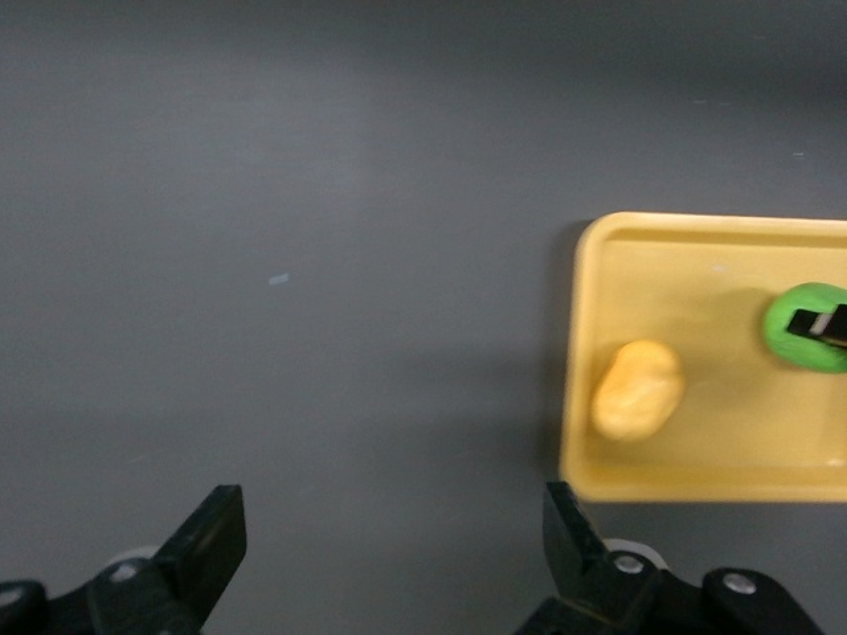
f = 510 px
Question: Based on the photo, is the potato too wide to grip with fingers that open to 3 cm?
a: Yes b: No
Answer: a

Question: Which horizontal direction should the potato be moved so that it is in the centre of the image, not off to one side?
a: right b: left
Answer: b

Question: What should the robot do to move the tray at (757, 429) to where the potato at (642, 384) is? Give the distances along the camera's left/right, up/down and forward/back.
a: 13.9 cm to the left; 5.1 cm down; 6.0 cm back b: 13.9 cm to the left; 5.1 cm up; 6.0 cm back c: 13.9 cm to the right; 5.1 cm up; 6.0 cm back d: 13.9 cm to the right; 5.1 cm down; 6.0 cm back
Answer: b

